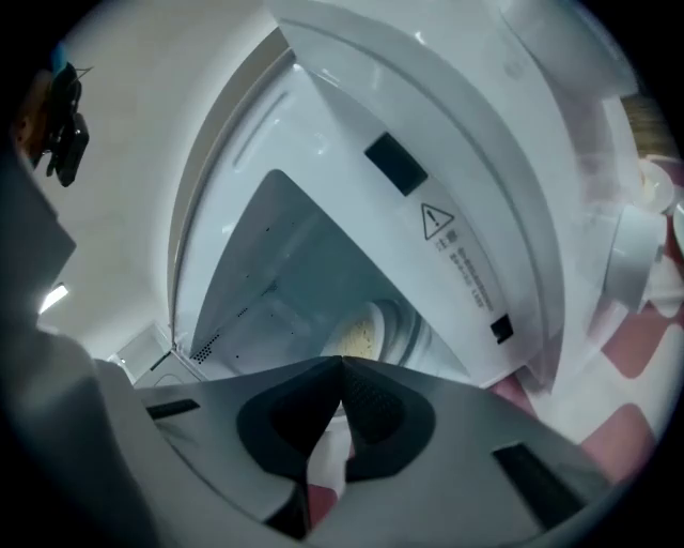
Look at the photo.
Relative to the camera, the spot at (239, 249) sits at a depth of 8.9 cm.
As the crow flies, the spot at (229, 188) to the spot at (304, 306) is 36.8 cm.
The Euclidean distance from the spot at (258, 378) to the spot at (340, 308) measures 33.0 cm.
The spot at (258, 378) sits 6.5 cm from the camera.
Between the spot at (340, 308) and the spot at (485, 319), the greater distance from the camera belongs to the spot at (340, 308).
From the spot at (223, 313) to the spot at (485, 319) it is 30.1 cm.
